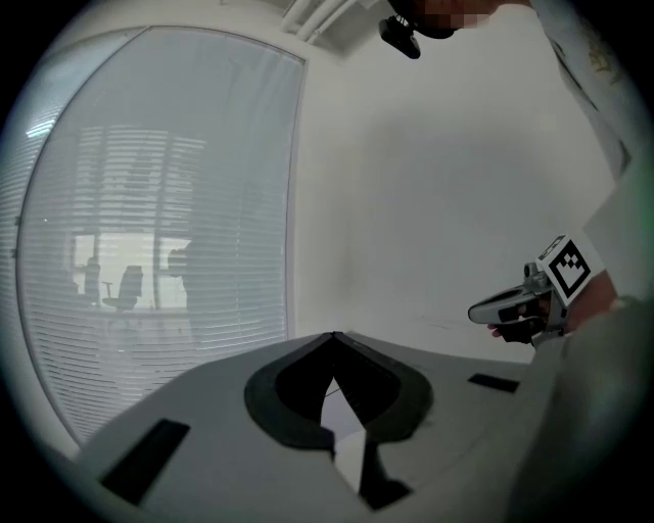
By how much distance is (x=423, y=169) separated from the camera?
42.0 cm

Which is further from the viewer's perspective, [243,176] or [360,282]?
[360,282]

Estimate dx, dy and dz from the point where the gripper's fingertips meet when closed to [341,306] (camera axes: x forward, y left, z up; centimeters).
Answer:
(51.8, -4.9, -14.6)

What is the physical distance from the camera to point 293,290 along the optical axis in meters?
0.508

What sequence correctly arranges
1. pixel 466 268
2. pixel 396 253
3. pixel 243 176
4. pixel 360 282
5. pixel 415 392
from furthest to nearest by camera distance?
pixel 360 282, pixel 396 253, pixel 243 176, pixel 466 268, pixel 415 392

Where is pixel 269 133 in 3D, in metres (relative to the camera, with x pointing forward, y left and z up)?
(0.456, 0.218, 0.470)

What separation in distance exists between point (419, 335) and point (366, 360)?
0.488m

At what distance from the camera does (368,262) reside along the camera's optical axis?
608 mm

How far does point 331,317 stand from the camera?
59.5 cm

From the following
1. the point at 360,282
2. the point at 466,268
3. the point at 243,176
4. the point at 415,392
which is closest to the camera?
the point at 415,392

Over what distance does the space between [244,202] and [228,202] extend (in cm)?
4.9

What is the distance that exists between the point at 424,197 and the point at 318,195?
38.1cm

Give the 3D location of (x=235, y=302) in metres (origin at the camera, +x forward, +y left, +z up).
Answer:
(0.401, 0.270, -0.127)

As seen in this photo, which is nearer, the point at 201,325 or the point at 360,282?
the point at 201,325

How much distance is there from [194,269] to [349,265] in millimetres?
557

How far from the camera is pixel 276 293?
479 mm

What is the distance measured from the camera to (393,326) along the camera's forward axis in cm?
50.1

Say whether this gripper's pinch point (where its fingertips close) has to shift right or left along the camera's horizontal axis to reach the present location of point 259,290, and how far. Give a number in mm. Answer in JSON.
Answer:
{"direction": "left", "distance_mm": 220}

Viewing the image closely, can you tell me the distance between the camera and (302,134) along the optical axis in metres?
0.537

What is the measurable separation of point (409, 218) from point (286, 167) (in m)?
0.469

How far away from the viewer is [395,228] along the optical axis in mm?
514

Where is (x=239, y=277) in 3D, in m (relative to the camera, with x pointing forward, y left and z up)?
(0.412, 0.258, -0.052)

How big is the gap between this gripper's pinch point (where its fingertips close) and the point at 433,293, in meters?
0.428

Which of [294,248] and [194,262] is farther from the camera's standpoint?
[294,248]

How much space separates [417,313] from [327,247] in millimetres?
393

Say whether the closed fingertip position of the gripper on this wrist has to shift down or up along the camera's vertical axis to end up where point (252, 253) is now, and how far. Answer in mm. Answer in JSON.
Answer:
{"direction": "up", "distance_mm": 71}

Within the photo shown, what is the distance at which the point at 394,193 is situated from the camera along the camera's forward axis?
0.513m
